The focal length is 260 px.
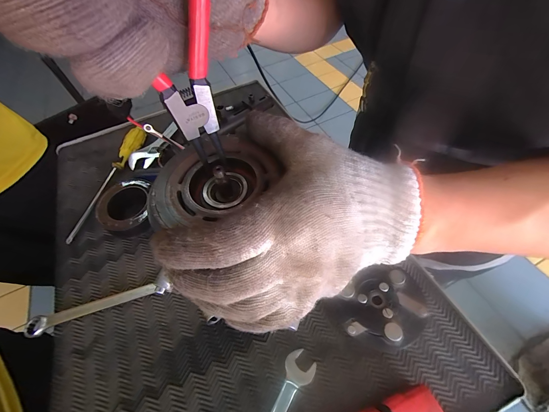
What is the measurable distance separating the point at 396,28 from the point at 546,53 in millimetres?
96

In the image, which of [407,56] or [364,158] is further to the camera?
[407,56]

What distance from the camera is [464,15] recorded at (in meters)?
0.16

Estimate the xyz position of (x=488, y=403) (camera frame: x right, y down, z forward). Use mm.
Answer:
(209, 193, 254)

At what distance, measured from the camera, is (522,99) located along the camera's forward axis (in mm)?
167

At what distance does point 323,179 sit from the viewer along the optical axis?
0.514 feet

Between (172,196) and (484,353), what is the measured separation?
35.2 cm

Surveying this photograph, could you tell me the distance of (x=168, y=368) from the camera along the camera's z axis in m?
0.29

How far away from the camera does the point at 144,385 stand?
0.930 ft

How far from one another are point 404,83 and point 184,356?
0.36 m

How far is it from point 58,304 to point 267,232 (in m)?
0.37

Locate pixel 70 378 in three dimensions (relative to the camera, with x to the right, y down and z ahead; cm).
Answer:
(-23.3, 19.7, 29.9)

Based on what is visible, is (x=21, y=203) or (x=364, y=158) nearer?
(x=364, y=158)

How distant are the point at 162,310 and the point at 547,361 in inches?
52.96

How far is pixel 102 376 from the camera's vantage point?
0.29 meters

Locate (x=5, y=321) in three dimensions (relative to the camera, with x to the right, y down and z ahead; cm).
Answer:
(-122.9, 52.6, 119.0)

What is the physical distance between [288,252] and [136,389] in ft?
0.89

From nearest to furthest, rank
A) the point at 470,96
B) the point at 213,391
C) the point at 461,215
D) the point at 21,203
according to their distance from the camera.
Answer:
the point at 461,215 < the point at 470,96 < the point at 213,391 < the point at 21,203

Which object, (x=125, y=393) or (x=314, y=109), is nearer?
(x=125, y=393)

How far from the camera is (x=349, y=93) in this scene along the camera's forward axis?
1976 mm

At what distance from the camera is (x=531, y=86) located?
15.8cm

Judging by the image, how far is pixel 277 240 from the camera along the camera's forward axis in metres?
0.14

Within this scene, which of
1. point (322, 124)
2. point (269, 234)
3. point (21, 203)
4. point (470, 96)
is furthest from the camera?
point (322, 124)
